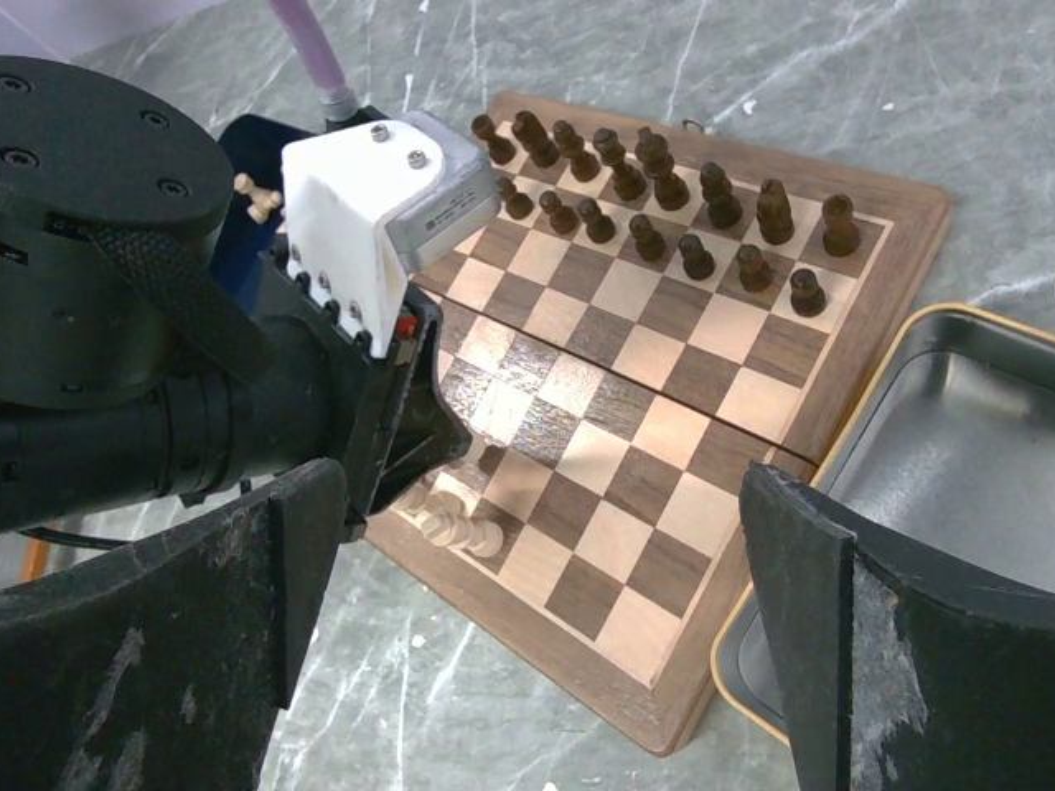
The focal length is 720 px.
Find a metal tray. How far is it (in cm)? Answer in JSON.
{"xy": [1019, 435], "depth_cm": 30.4}
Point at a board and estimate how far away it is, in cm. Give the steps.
Pixel: (640, 378)
Edges: (487, 630), (732, 141)
Size in pixels = sqrt((732 - 487)^2 + (630 - 141)^2) = 547 px
True size ≈ 28.6 cm
Depth = focal length * true size / size in pixels = 720 * 28.6 / 547 = 37.6 cm
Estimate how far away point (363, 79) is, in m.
0.575
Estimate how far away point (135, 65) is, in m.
0.737
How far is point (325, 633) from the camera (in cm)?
42.0
